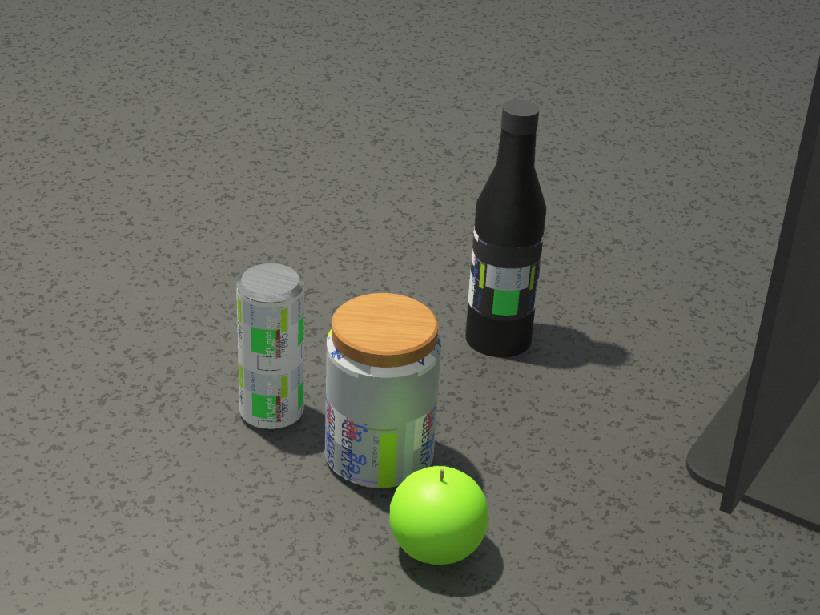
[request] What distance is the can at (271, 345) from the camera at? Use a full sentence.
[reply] The can at (271, 345) appears at a camera distance of 1.15 m.
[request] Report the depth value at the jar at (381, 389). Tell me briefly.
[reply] The depth of the jar at (381, 389) is 1.09 m.
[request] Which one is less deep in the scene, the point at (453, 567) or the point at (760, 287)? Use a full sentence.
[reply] Comparing the point at (453, 567) and the point at (760, 287), the smaller distance from the camera belongs to the point at (453, 567).
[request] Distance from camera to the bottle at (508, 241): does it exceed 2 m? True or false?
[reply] false
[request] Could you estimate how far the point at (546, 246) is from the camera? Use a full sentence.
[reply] The estimated depth of the point at (546, 246) from the camera is 1.46 m.
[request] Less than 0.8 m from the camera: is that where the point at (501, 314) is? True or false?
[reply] false
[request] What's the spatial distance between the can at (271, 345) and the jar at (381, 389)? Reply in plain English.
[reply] Straight-line distance, the can at (271, 345) to the jar at (381, 389): 0.11 m.
